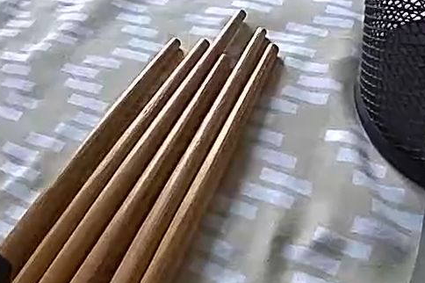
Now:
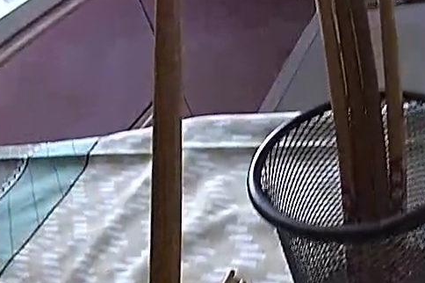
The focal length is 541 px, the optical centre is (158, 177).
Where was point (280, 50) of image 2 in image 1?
out of view
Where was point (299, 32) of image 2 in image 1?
out of view
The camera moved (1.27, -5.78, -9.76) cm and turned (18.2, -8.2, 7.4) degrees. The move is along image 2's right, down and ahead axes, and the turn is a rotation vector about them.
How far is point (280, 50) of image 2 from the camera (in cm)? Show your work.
In image 1: out of view, so can't triangulate
Depth by eye ≈ 197.1 cm
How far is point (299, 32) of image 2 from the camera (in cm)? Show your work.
In image 1: out of view, so can't triangulate
Depth by eye ≈ 215.0 cm
